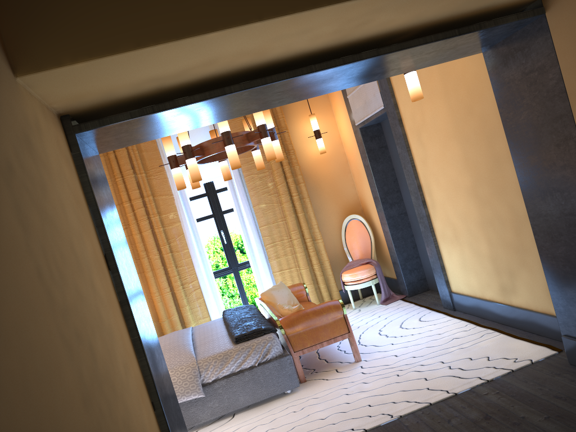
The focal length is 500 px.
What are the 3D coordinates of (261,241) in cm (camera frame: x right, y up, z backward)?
(-35, -20, -656)

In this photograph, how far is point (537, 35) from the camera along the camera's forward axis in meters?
2.72

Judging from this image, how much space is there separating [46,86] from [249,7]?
2.55 ft

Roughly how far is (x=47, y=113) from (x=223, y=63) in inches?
28.9

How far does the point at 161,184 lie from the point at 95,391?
5.00 meters

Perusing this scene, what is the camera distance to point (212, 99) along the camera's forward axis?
2309 mm

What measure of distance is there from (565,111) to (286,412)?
2.80 metres

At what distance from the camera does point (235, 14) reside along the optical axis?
1.76 m

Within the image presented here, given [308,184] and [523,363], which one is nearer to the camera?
[523,363]

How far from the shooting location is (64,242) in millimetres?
1603

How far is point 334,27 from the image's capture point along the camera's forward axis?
210 cm

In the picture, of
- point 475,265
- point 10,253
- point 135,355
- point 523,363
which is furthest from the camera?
point 475,265

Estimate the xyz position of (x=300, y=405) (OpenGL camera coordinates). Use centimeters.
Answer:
(10, -140, -390)

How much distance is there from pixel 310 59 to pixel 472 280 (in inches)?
118

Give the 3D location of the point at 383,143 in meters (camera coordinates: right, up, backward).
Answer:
(1.17, 1.01, -6.10)

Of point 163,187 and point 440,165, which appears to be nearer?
point 440,165

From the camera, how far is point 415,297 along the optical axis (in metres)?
6.07

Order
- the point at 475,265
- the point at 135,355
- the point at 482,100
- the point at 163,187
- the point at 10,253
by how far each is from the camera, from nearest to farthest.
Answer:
1. the point at 10,253
2. the point at 135,355
3. the point at 482,100
4. the point at 475,265
5. the point at 163,187

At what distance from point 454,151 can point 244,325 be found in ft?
7.83

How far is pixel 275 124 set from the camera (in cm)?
647

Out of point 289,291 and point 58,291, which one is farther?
point 289,291

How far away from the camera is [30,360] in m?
1.03

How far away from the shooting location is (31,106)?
173cm
